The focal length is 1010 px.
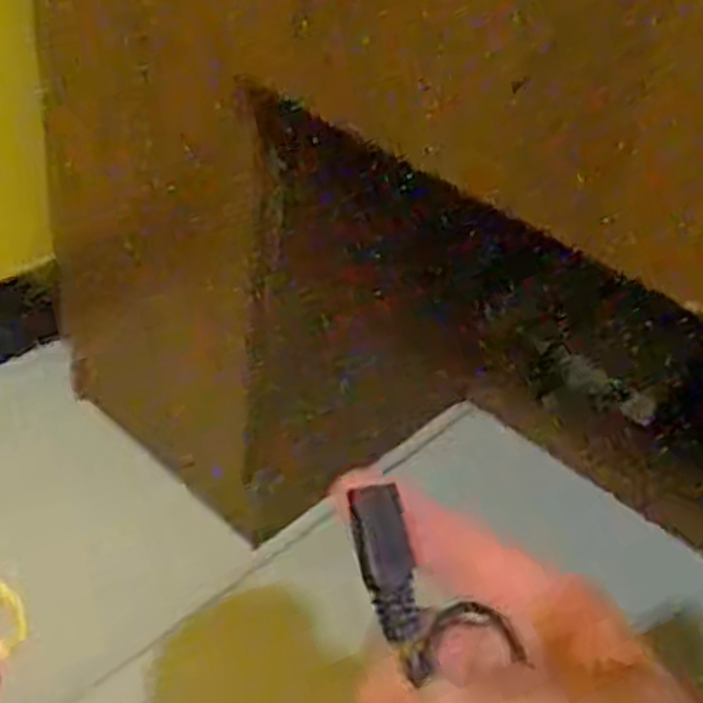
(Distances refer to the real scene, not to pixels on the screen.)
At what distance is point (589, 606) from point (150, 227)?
3.022ft

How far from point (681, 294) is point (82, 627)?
931 millimetres

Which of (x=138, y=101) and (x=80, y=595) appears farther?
(x=80, y=595)

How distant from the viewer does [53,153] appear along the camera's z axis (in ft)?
3.754

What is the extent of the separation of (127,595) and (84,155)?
1.796ft

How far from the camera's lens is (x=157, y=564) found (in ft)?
4.242

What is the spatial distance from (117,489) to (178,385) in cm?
17.9

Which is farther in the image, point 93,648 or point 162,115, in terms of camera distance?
point 93,648

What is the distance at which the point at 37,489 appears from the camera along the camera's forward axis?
1292mm

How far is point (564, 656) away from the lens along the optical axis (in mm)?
284

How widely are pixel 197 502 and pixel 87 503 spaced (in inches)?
5.77

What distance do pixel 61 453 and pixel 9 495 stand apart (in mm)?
79

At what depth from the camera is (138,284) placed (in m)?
1.172

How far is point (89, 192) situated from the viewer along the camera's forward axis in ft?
3.773

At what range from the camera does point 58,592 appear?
1294 mm

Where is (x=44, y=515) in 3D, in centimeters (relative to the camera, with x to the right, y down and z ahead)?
(-37.8, 20.0, 129.2)

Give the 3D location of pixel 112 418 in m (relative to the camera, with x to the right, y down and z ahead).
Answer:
(-0.292, 0.079, 1.263)

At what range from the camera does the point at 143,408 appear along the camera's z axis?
48.37 inches

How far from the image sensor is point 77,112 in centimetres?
110.7

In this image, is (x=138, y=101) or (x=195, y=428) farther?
(x=195, y=428)

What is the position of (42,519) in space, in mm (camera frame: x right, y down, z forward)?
(-380, 204, 1291)
